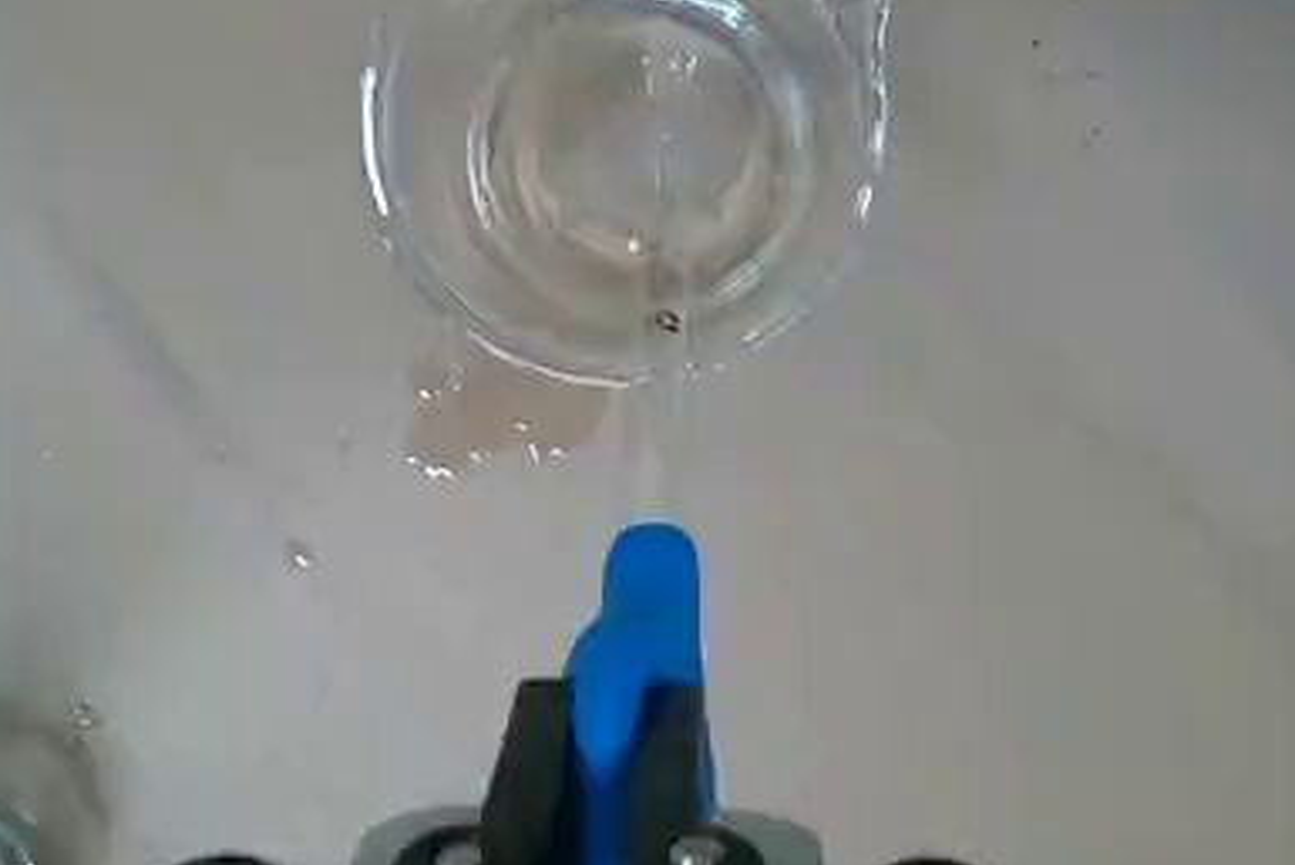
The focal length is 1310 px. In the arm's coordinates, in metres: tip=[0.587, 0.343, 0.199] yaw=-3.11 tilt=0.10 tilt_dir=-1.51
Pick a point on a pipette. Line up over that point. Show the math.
Pipette: at (660, 439)
Going straight down, the gripper lands at: (660, 482)
Offset right in the image ≈ 0.000 m
Offset up in the image ≈ 0.011 m
Image right, in the arm's axes = (cos(yaw), sin(yaw)) = (cos(-3.11), sin(-3.11)) = (-1.000, -0.032)
Image up, in the arm's axes = (-sin(yaw), cos(yaw)) = (0.032, -1.000)
Move = offset right × image right + offset up × image up = 0.000 × (-1.000, -0.032) + 0.011 × (0.032, -1.000) = (0.000, -0.011) m
New position = tip + move = (0.587, 0.343) + (0.000, -0.011) = (0.587, 0.332) m
Distance to move = √(0.000² + (-0.011)²) = 0.011 m
Lined up before moving (within 0.02 m)? 0.011 < 0.02, so yes
